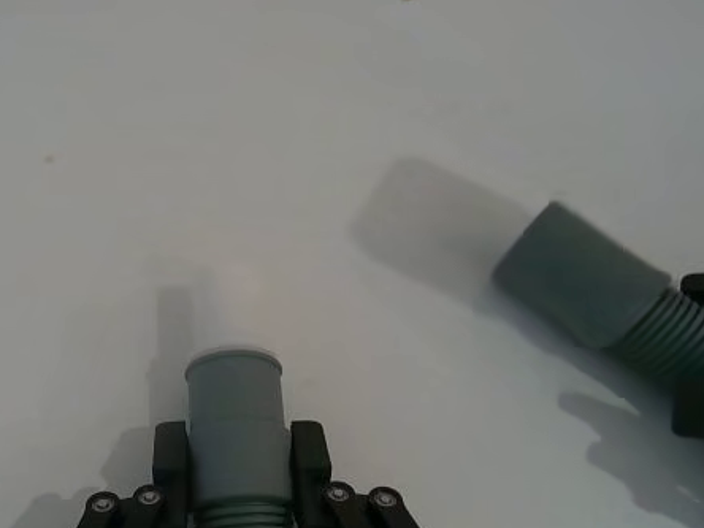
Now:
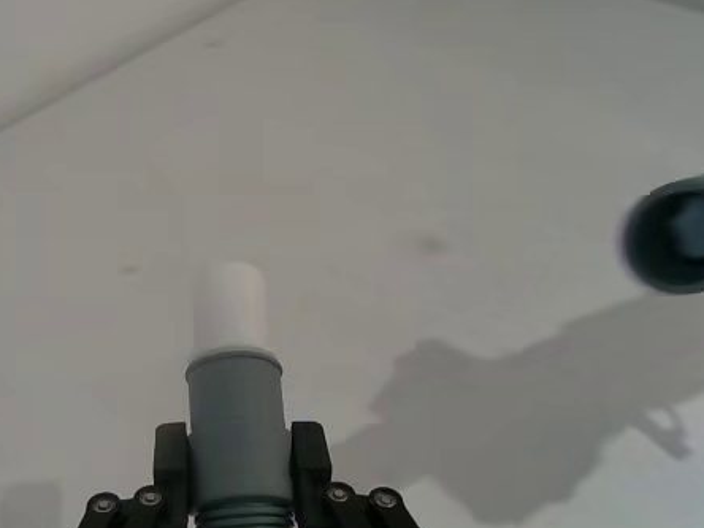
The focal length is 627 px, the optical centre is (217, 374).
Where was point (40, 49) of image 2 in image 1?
out of view
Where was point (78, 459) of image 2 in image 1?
[219, 188]
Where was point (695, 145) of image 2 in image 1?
out of view
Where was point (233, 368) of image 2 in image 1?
moved
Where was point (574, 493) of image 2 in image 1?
out of view
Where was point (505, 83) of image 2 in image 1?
out of view
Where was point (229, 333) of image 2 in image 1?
moved
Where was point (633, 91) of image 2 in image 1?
out of view
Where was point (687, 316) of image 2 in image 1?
out of view
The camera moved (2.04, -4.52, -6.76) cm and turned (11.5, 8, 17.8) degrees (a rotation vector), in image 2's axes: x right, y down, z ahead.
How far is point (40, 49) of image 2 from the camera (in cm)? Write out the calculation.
Match in image 1: out of view, so can't triangulate
Estimated depth ≈ 38.9 cm
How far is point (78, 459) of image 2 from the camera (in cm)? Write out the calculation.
Match in image 1: (219, 188)
Lens distortion: small
Without the rotation = (219, 188) rotated by (-11.5, -8, -17.8) degrees = (97, 337)
Parallax in y = 337 - 459 = -122 px
Pixels from centre = 337 - 374 = -37 px
Depth = (focal length × move down - pixels from centre × move ahead) / parallax = (627 × (-4.52) - (-37) × (-6.76)) / (-122) = (-2834.04 - 250.12) / (-122) = -3084.16 / (-122) = 25.3 cm
